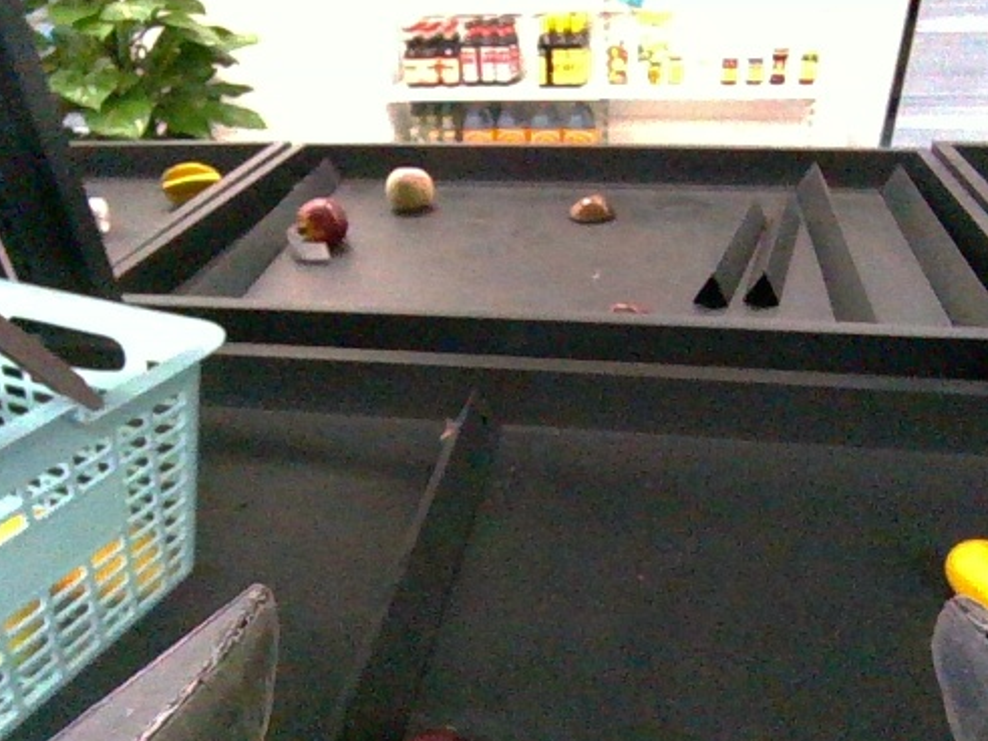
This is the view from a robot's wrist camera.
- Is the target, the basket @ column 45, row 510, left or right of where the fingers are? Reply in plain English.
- The basket @ column 45, row 510 is positioned to the gripper's left.
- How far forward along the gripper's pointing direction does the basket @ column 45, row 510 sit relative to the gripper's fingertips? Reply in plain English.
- Moving straight along its axis, the tool tip reaches the level of the basket @ column 45, row 510 after 27.2 centimetres.
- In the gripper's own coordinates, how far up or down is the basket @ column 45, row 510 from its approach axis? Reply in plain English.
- The TCP, moving up or down in gripper coordinates to center on the basket @ column 45, row 510, needs to go 17.5 centimetres down.
